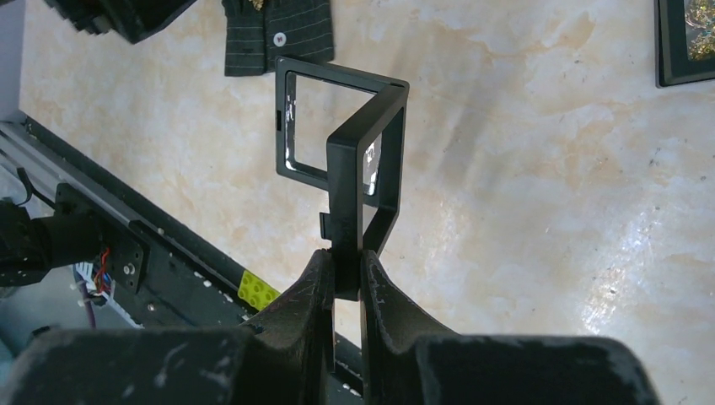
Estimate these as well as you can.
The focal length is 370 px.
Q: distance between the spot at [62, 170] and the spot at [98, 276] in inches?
6.4 in.

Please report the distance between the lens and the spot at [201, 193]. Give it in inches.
15.2 in.

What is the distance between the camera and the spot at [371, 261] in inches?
4.9 in.

